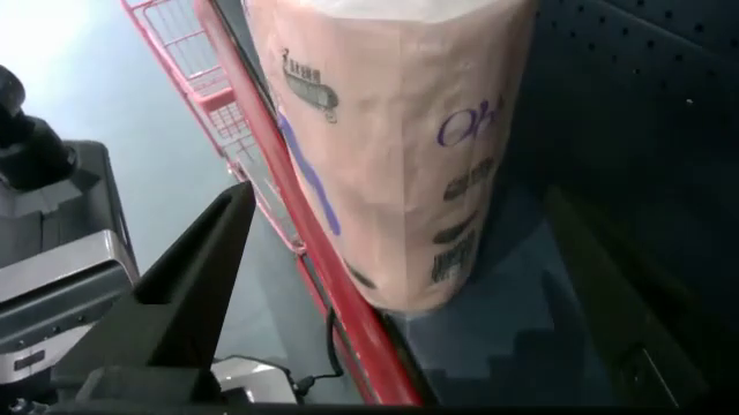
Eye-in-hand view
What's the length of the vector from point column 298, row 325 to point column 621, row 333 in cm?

117.5 centimetres

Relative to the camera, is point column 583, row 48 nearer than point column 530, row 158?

no

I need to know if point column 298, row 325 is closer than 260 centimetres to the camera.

yes

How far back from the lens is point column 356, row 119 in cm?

11.5 centimetres

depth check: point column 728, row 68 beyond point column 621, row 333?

yes

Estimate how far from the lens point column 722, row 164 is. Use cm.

26.1 centimetres

